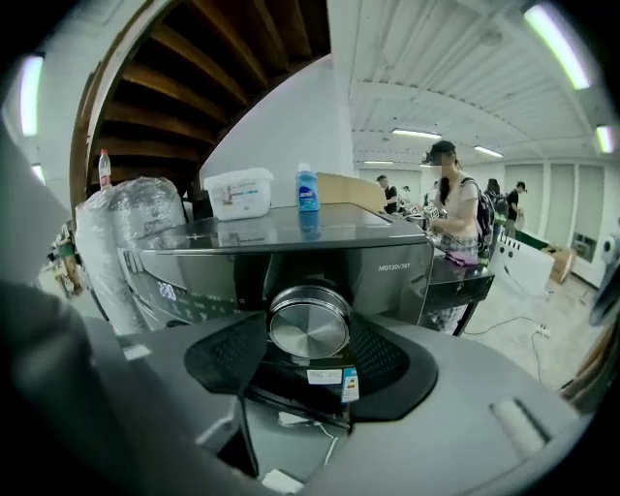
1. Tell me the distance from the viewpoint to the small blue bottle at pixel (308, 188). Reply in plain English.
32.3 cm or so.
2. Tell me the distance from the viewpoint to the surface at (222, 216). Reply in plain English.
31.7 cm or so.
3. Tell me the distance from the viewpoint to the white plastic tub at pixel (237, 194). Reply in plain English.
29.6 cm or so.
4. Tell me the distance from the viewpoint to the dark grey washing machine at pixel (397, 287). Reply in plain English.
10.0 cm or so.
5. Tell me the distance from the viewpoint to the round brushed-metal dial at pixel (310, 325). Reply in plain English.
9.0 cm or so.
